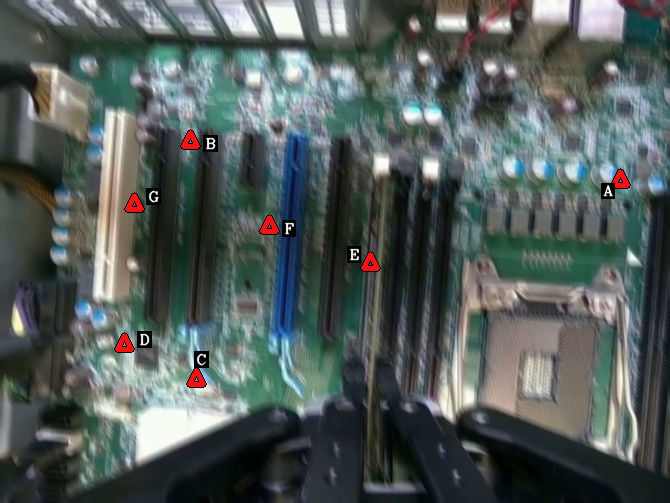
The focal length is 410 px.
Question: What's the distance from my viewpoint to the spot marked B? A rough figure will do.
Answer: 19 centimetres.

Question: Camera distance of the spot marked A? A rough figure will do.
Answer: 18 centimetres.

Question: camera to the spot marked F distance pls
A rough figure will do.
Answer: 19 centimetres.

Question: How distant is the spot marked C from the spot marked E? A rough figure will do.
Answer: 10 centimetres.

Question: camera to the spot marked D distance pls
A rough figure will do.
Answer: 20 centimetres.

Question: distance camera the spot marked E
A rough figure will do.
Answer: 19 centimetres.

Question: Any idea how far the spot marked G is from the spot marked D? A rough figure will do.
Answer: 7 centimetres.

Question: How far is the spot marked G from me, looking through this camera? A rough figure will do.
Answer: 19 centimetres.

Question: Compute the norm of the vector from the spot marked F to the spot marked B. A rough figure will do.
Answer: 6 centimetres.

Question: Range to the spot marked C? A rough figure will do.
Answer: 20 centimetres.

